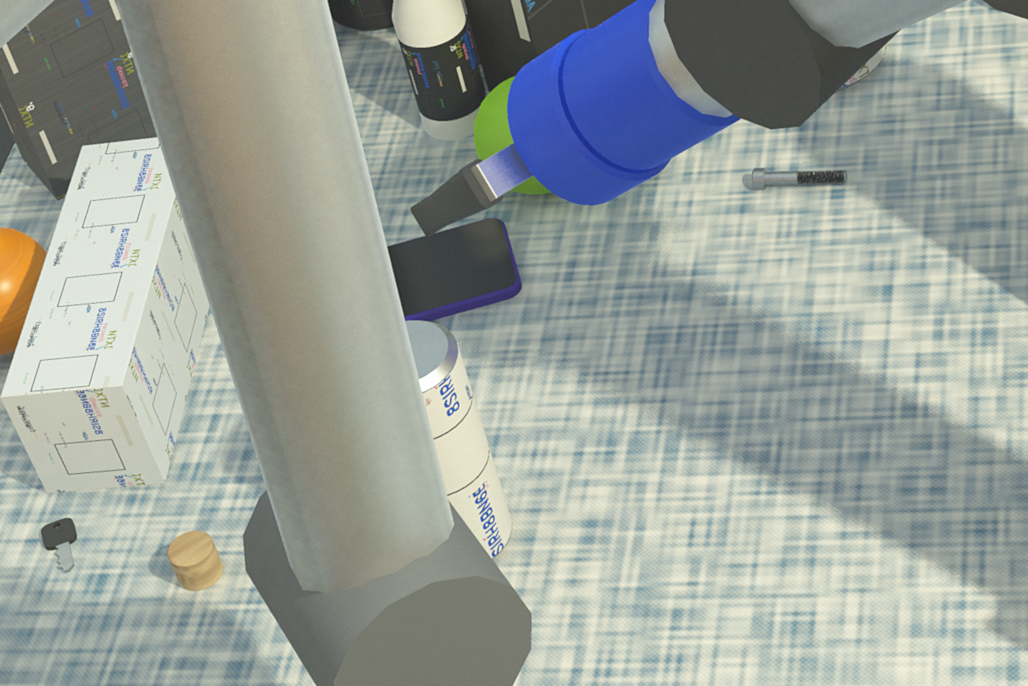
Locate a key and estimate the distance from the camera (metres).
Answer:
(60,541), 1.331 metres

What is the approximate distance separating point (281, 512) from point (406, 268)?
0.492m

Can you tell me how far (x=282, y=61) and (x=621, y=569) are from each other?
496mm

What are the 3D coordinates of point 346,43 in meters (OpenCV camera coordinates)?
(-0.109, -0.195, 1.618)

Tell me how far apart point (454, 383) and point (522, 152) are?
121 millimetres

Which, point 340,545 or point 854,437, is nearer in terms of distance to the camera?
point 340,545

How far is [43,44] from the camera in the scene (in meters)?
1.495

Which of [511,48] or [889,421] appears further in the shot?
[511,48]

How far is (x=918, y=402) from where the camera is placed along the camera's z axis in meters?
1.278

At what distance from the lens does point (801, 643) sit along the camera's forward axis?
1179 millimetres

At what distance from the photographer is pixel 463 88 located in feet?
4.913

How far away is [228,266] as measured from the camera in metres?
0.856

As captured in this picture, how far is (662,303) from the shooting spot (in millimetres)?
1373

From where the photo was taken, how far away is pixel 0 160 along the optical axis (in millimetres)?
3041

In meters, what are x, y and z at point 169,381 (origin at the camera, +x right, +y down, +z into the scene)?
(-0.191, 0.022, 1.371)

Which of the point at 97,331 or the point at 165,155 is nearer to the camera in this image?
the point at 165,155

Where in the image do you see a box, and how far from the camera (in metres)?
(109, 328), 1.335 metres

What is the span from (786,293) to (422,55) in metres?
0.277

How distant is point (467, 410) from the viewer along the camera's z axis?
1198 mm
